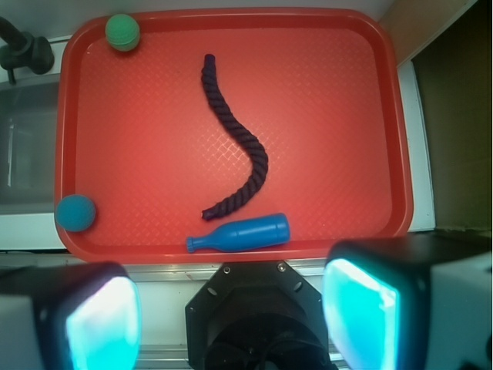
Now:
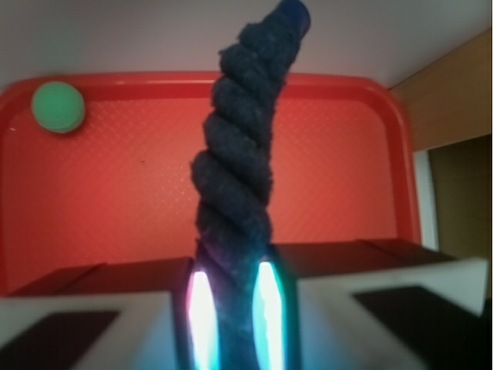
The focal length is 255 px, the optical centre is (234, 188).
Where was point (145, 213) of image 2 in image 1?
[179, 108]
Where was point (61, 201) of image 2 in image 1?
[120, 100]
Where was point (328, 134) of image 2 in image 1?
[323, 54]
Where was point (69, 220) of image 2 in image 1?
[125, 112]
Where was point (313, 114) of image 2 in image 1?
[310, 39]
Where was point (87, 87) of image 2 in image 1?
[141, 21]
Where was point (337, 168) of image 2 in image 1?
[330, 80]
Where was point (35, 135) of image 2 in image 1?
[104, 56]
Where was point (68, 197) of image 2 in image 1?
[125, 97]
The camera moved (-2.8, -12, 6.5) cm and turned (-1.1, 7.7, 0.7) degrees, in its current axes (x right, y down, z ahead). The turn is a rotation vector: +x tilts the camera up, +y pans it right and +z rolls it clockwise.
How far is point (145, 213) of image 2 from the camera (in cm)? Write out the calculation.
Match in image 1: (179, 108)
Lens distortion: small
Corrected for the turn = (179, 108) rotated by (1.1, -7.7, -0.7) degrees = (140, 100)
Parallax in y = 100 - 213 = -113 px
Pixels from centre = 100 - 188 = -88 px
Depth = (focal length * move down - pixels from centre * move ahead) / parallax = (255 * (-12) - (-88) * 6.5) / (-113) = (-3060 - (-572)) / (-113) = -2488 / (-113) = 22.0 cm
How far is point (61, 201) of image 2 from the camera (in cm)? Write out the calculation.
Match in image 1: (120, 100)
Lens distortion: too large to triangulate
Depth: about 21.0 cm
